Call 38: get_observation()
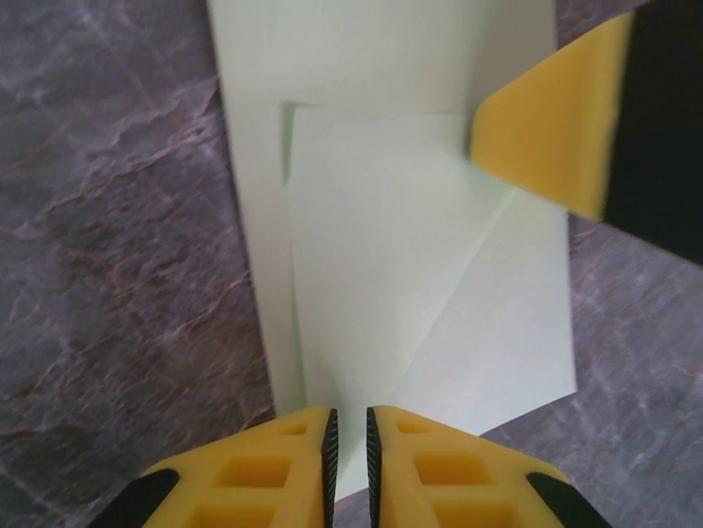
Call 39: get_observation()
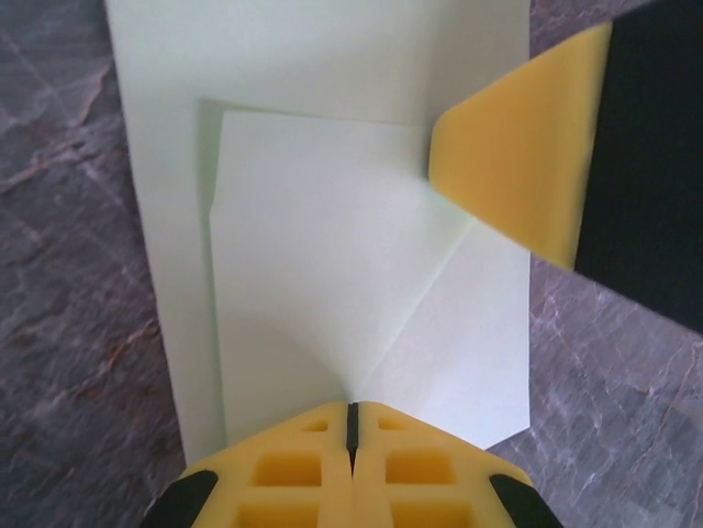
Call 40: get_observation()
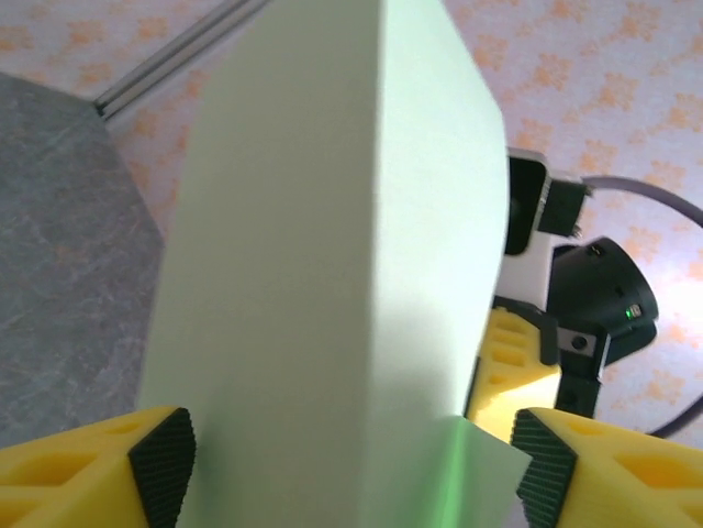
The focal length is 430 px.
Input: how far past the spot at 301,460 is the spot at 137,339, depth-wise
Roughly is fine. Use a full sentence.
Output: Subtracting the depth of the spot at 301,460 from that of the spot at 137,339 gives 48cm.
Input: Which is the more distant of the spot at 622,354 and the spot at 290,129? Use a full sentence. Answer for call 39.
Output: Between the spot at 622,354 and the spot at 290,129, the one lying at greater depth is the spot at 622,354.
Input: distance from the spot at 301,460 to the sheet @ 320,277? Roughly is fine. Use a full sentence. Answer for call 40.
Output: distance from the spot at 301,460 to the sheet @ 320,277 is roughly 4cm
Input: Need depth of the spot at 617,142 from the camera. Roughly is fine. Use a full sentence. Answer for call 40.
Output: From the lens, the spot at 617,142 is about 62cm away.
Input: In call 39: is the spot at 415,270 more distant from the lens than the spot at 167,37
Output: Yes
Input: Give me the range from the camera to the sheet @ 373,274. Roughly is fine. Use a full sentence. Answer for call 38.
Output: The camera is separated from the sheet @ 373,274 by 10cm.
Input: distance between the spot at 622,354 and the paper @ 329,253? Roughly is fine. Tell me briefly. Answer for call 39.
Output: Straight-line distance, the spot at 622,354 to the paper @ 329,253: 12cm.
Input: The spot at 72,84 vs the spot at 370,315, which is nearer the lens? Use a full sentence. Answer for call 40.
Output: Between the spot at 72,84 and the spot at 370,315, the one closer to the camera is the spot at 370,315.
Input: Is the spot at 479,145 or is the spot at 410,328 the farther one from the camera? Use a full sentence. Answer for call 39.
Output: Depth comparison of the spot at 479,145 and the spot at 410,328: the farther is the spot at 410,328.
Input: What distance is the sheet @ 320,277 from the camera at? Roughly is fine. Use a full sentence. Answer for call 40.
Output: Along the camera's viewing axis, the sheet @ 320,277 is 9cm out.
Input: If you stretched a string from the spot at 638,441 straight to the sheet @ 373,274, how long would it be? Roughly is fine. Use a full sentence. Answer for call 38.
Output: In the real scene, the spot at 638,441 and the sheet @ 373,274 are separated by 13cm, point to point.
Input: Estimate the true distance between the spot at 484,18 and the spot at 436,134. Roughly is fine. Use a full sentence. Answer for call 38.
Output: Taking depth into account, the spot at 484,18 and the spot at 436,134 are 3cm apart.
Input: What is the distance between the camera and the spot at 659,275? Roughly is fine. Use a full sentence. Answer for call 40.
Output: The range from the camera to the spot at 659,275 is 64cm.
